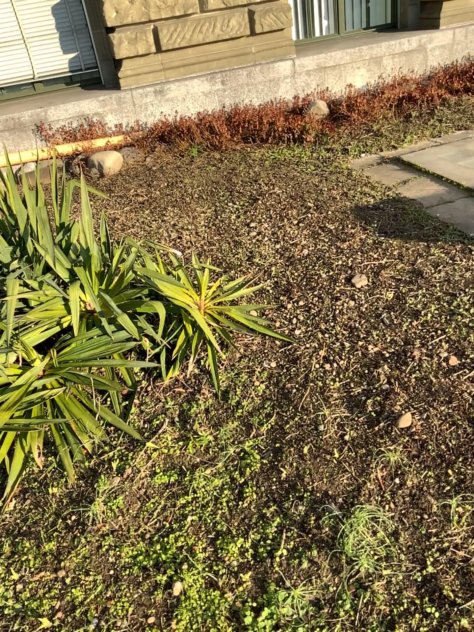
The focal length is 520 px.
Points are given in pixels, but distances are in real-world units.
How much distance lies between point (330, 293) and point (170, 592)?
1504 mm

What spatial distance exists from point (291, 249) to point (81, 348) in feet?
4.59

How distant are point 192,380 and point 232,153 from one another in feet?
10.6

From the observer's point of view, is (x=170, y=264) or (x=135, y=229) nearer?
(x=170, y=264)

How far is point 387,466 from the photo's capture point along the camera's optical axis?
5.28 feet

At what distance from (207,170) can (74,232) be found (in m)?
2.37

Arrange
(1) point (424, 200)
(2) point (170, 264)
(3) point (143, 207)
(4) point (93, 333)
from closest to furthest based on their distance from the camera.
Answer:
(4) point (93, 333) < (2) point (170, 264) < (1) point (424, 200) < (3) point (143, 207)

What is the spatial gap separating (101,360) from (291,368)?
0.76m

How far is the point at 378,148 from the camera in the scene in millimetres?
4547

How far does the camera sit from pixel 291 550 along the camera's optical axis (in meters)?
1.45

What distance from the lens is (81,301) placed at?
2.15 metres

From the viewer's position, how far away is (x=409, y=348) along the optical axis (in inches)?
80.7

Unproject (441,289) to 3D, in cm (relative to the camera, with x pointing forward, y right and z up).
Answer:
(238, 94, 9)

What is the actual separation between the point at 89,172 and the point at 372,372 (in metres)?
3.60

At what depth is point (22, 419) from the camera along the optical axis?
1.93 metres

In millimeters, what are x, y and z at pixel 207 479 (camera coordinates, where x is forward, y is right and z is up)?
(1699, -93, -553)

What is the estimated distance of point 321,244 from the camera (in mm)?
2980

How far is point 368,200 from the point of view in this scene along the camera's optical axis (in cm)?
347

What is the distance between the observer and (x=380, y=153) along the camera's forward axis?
4.41 m

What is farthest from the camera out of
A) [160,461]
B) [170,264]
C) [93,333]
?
[170,264]

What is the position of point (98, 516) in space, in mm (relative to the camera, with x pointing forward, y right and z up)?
(1636, -430, -649)

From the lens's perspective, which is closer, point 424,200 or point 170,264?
point 170,264

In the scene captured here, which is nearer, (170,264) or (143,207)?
(170,264)
